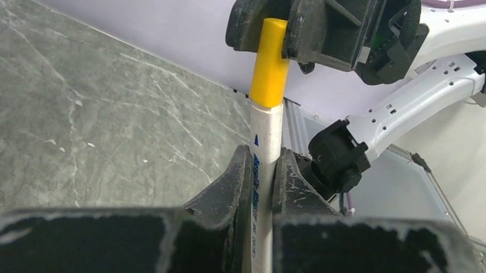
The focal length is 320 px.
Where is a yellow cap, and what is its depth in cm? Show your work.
Pixel: (269, 73)
Edges: (264, 106), (280, 19)
Apparent span = √((280 - 264)² + (106 - 19)²) = 88 px
Real span ≈ 3.1 cm
Depth = focal length × real span / apparent span = 320 × 3.1 / 88 = 11.3 cm
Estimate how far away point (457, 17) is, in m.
0.336
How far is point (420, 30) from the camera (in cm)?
30.0
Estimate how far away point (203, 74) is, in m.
0.710
